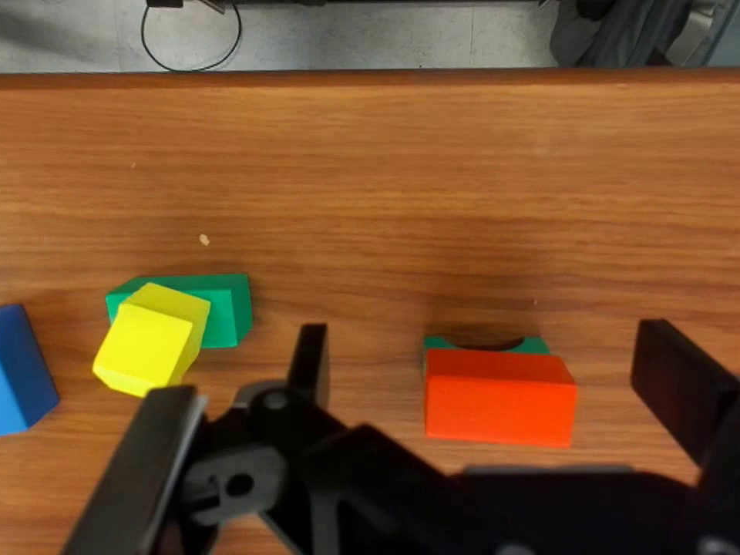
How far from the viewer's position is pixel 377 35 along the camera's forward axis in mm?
1005

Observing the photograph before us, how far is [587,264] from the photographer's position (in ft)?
0.911

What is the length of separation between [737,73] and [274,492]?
10.73 inches

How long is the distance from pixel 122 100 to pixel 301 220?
0.101 metres

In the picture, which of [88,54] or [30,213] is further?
[88,54]

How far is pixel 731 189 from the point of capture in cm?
26.2

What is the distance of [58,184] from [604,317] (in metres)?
0.283

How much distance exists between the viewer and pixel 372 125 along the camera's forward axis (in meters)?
0.268

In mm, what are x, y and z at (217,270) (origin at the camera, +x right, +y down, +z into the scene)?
(-78, -4, 294)

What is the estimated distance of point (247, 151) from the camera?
0.276 metres

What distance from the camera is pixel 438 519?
0.073m

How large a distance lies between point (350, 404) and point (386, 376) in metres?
0.026

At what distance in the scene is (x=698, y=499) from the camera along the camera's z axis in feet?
0.248

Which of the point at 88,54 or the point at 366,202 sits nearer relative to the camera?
the point at 366,202

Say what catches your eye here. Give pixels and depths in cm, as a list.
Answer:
- brown wood-grain table (389,169): 27.3 cm
- green arch block (532,344): 28.3 cm
- red-orange block (501,405): 23.8 cm

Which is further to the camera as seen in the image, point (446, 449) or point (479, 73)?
point (446, 449)

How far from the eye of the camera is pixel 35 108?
0.278 meters

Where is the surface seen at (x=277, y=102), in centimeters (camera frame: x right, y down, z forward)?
(-4.3, -8.2, 26.8)
